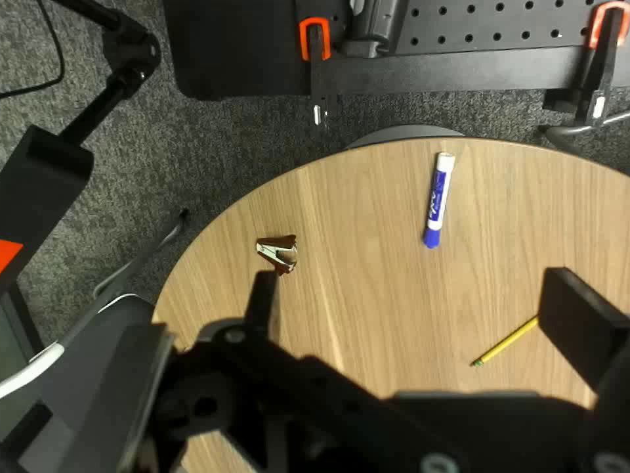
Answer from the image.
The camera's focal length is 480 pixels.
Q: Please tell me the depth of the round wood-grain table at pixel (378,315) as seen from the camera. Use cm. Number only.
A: 68.2
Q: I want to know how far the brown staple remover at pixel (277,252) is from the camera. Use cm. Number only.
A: 65.8
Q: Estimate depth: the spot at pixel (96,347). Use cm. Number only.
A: 121.4
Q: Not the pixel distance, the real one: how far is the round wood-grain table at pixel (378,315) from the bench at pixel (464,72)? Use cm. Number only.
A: 34.5
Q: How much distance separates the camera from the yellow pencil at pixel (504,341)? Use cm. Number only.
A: 66.3
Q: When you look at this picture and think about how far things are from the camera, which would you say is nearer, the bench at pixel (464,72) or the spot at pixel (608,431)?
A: spot at pixel (608,431)
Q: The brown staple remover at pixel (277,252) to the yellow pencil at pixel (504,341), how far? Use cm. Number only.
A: 33.8
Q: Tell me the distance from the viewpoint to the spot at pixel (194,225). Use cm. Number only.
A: 162.5
